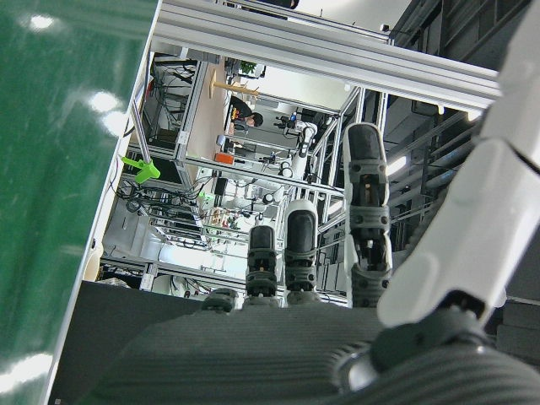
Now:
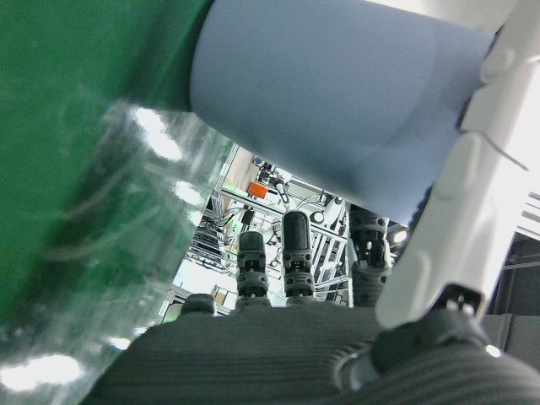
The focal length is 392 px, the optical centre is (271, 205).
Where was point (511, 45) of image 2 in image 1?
moved
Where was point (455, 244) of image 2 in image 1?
moved
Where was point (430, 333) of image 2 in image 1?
on the gripper
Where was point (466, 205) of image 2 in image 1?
moved
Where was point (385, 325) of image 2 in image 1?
on the gripper
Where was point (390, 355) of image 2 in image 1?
on the gripper
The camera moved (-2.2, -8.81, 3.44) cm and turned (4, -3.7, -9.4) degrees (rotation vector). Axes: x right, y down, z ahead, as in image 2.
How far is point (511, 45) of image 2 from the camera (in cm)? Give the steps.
In image 1: it moved, so can't triangulate
Depth: about 8.6 cm
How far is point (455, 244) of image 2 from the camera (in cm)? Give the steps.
In image 1: it moved, so can't triangulate
Depth: about 7.6 cm
